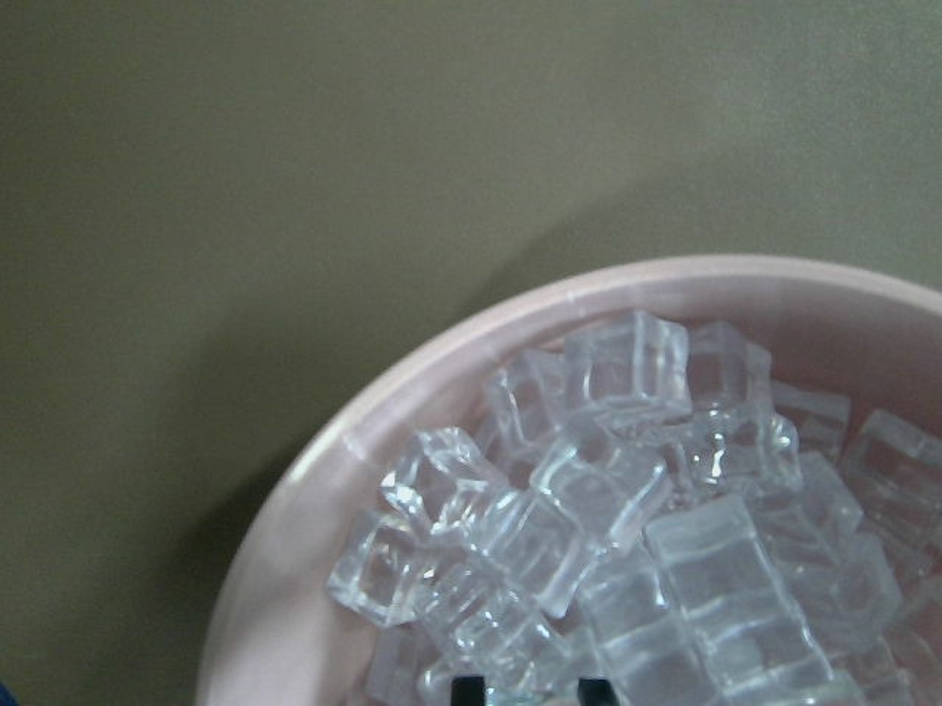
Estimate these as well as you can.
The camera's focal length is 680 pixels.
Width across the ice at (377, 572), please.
~2.0 cm.
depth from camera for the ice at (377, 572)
~17.5 cm.
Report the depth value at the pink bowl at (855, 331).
~14.0 cm.
